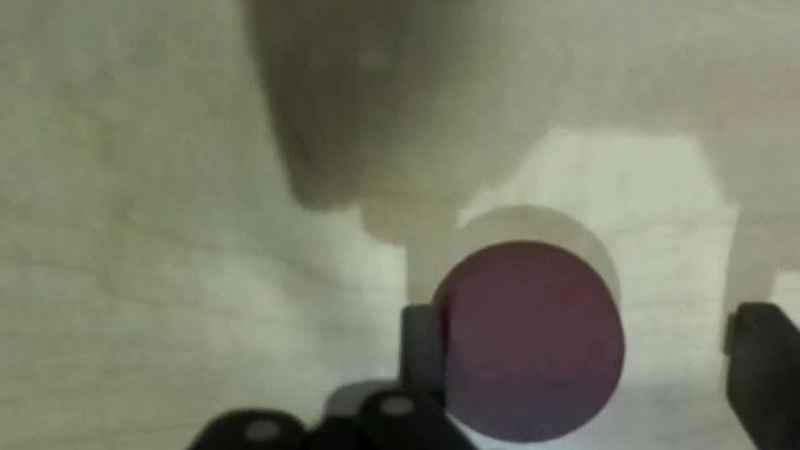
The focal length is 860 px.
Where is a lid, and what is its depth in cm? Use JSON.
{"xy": [535, 343], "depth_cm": 16.2}
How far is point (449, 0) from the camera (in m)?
0.163
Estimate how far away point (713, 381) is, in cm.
18.0
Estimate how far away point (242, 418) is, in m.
0.116
